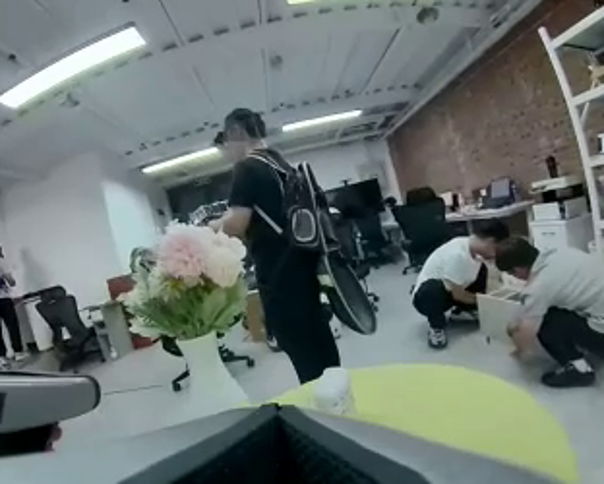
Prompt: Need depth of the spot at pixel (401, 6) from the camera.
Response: It's about 2.49 m away.

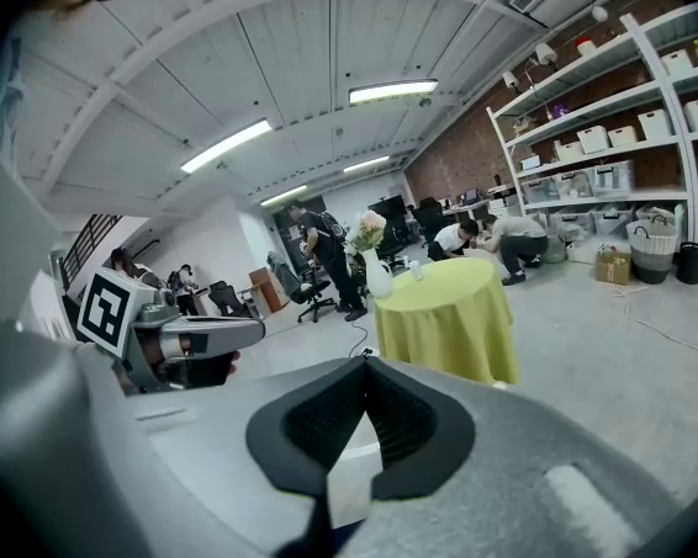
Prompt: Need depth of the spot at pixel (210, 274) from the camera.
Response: It's about 3.94 m away.

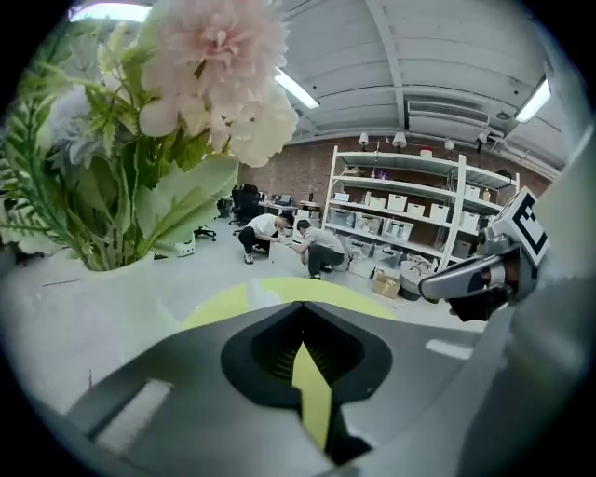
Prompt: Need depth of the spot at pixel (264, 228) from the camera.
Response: It's about 1.96 m away.

